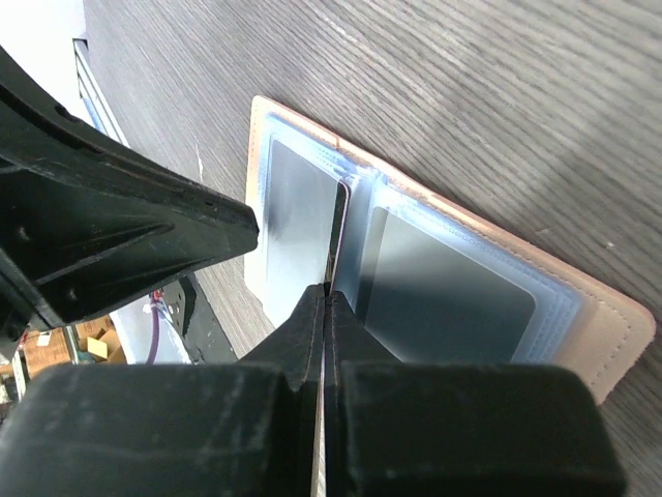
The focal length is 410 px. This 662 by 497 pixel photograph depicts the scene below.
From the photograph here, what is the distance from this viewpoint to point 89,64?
1.534 ft

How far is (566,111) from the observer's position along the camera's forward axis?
0.083 metres

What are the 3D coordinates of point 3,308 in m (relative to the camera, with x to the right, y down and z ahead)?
(-0.112, 0.020, 0.137)

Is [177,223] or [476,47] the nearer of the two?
[476,47]

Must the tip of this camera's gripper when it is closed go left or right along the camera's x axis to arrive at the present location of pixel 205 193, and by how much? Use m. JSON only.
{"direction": "left", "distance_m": 0.049}

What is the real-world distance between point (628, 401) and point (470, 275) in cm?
4.3

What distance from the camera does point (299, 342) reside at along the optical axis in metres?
0.092

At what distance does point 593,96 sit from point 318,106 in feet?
0.303

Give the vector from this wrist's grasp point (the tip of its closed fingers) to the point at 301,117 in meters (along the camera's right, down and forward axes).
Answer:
(-0.009, -0.068, 0.006)

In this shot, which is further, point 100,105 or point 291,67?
point 100,105

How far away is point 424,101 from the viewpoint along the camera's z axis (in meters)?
0.111

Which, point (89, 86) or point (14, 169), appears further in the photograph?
point (89, 86)

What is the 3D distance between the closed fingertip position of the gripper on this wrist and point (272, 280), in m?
0.057

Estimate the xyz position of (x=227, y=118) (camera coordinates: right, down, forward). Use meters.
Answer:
(-0.055, -0.068, 0.211)

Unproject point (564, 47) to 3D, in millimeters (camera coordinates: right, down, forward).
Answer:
(47, -41, 81)

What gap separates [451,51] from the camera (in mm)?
101

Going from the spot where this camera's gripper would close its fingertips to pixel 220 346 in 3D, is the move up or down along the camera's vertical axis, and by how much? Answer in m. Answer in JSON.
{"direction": "down", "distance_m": 0.056}

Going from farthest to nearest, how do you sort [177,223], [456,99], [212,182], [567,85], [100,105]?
1. [100,105]
2. [212,182]
3. [177,223]
4. [456,99]
5. [567,85]

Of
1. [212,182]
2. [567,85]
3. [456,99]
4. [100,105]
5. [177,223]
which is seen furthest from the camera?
[100,105]

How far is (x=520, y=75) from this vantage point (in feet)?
0.291

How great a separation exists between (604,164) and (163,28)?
0.268 metres

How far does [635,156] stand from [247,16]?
158 mm

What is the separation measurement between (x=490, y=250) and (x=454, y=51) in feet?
0.165

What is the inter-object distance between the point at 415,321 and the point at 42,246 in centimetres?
13.1

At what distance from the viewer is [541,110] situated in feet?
0.286

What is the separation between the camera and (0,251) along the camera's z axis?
0.407 ft

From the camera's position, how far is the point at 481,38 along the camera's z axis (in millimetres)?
94
